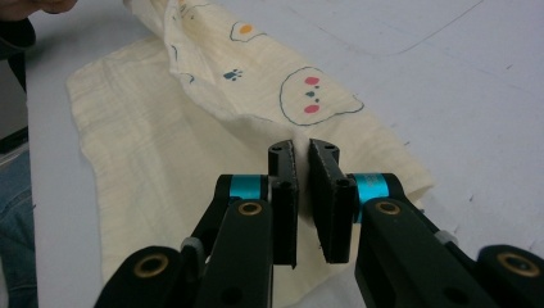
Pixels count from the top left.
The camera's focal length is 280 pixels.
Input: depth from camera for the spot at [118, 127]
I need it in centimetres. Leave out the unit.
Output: 22.5
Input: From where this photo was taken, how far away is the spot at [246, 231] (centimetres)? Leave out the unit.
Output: 6.0
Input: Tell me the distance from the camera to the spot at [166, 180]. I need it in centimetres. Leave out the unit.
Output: 18.4
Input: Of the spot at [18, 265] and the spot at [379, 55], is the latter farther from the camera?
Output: No.
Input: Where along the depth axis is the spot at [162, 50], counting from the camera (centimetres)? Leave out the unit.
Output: 27.3
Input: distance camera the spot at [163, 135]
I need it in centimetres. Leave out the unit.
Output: 20.8
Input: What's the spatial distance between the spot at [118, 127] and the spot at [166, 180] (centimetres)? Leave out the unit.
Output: 7.8
